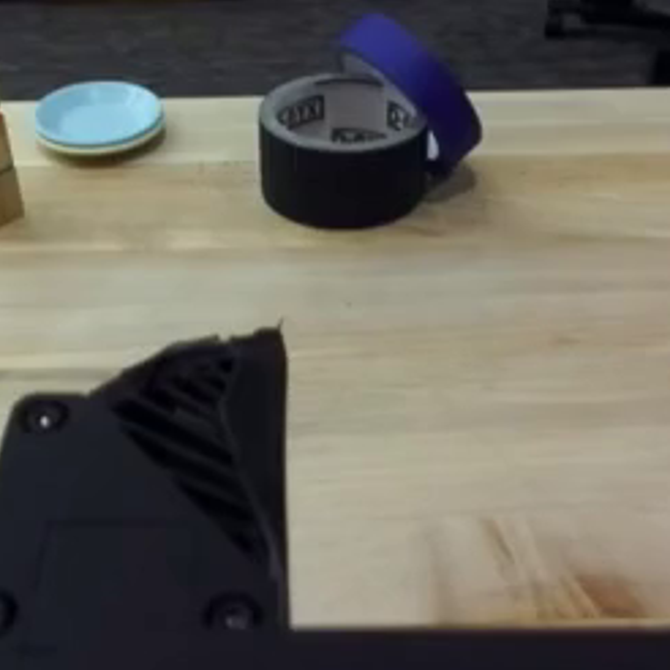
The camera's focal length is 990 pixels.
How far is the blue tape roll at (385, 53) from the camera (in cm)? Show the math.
Physical span ≈ 9.1 cm
Edges: (357, 21), (468, 153)
Span in pixels = √((468 - 357)² + (153 - 21)²) = 172 px
Distance from the camera = focal length × physical span / span in pixels = 990 × 9.1 / 172 = 52.4 cm
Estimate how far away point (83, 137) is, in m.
0.599
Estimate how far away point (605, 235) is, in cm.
52.3
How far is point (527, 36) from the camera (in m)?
2.900
